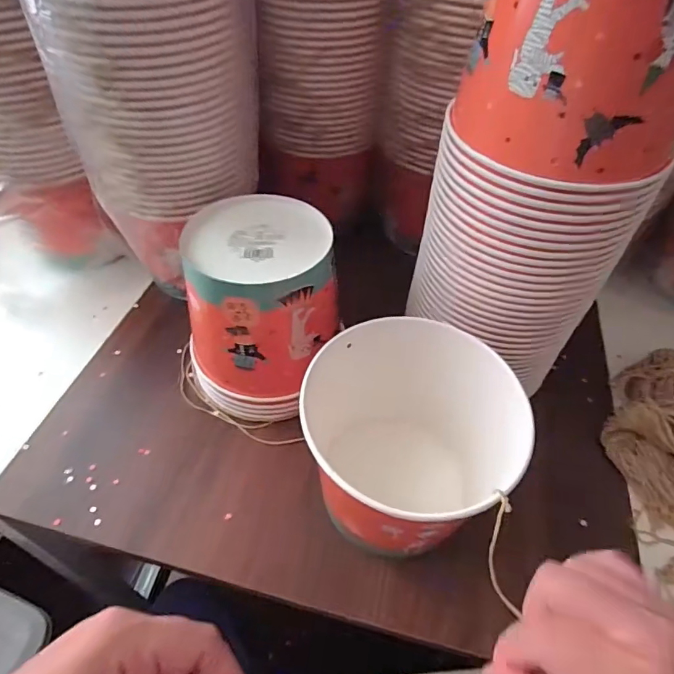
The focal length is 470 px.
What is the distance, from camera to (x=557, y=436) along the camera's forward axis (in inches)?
18.58

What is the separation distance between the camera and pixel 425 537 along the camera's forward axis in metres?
0.338

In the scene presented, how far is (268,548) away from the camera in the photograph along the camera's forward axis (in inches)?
15.59

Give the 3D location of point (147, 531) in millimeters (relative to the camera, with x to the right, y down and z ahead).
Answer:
(-159, 164, 392)

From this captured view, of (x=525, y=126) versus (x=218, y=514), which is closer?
(x=525, y=126)

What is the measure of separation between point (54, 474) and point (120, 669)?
0.297 meters

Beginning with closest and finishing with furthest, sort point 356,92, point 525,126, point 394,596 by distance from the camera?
point 525,126, point 394,596, point 356,92

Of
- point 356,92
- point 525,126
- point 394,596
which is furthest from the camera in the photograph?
point 356,92

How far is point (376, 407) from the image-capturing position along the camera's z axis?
409 mm

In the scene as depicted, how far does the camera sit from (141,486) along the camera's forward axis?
420mm

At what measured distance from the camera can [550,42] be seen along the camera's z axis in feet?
0.845

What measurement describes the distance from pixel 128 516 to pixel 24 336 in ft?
1.086

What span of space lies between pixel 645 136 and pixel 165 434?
0.451 metres

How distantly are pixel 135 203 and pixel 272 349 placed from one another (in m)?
0.211

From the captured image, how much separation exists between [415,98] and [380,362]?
0.311 meters

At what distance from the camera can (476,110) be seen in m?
0.315

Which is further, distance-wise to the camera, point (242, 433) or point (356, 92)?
point (356, 92)

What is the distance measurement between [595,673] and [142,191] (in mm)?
469

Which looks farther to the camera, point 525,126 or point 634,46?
point 525,126

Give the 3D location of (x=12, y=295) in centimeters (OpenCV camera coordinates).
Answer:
(-39.8, -5.1, 57.1)

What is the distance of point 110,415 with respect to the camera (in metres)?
0.467

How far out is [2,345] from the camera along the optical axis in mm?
574

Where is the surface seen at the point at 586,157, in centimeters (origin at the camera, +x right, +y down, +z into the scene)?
(15.3, -11.0, 28.6)
